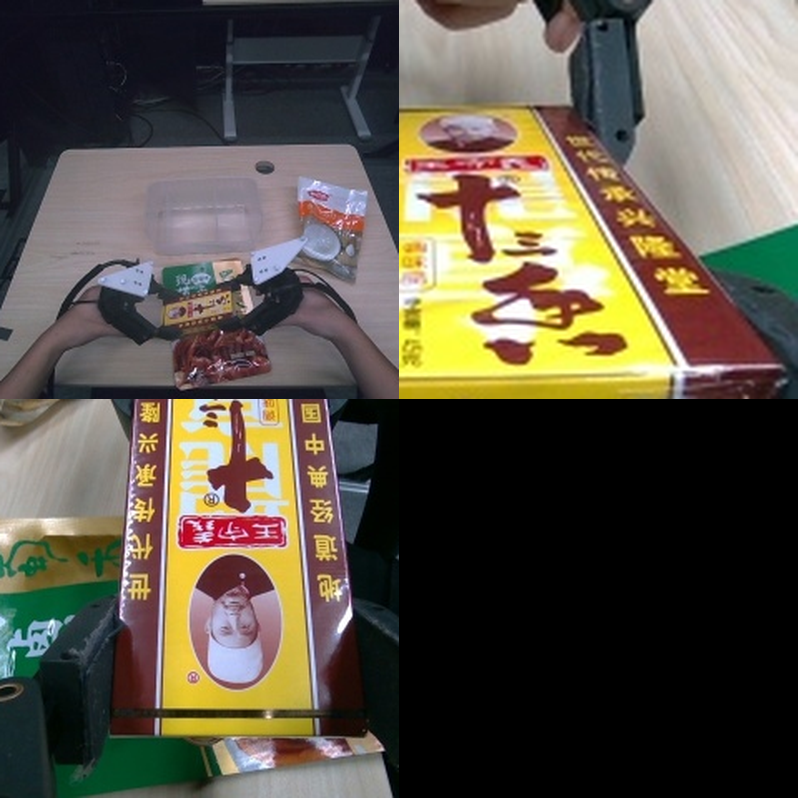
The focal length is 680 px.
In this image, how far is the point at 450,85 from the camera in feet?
1.14

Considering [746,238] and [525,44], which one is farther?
[525,44]

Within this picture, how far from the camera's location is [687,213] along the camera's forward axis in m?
0.28

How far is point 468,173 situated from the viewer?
5.52 inches

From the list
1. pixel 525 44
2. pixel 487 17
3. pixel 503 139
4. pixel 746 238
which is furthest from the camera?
pixel 525 44

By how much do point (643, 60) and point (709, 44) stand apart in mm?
36

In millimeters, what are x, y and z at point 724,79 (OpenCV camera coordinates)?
(56, -56, 354)

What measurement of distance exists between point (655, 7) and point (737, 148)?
130mm

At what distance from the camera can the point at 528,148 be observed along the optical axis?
0.16 m

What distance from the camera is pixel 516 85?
0.35 meters

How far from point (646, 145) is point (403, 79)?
0.433ft

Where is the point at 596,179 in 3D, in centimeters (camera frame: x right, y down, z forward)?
(-0.1, -0.4, 14.1)

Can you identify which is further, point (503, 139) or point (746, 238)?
point (746, 238)

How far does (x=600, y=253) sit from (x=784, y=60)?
29.2 centimetres

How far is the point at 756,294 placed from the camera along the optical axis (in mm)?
101

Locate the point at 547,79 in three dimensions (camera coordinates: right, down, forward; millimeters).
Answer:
(-27, -60, 352)

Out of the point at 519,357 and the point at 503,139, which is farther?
the point at 503,139

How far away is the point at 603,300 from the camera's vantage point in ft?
0.29

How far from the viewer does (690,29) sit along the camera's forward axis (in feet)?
1.28

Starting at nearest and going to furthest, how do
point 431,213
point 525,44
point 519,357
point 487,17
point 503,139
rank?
1. point 519,357
2. point 431,213
3. point 503,139
4. point 487,17
5. point 525,44

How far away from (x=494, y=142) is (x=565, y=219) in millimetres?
57

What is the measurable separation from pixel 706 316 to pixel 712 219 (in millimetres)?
194

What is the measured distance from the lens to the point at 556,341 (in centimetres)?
8.0
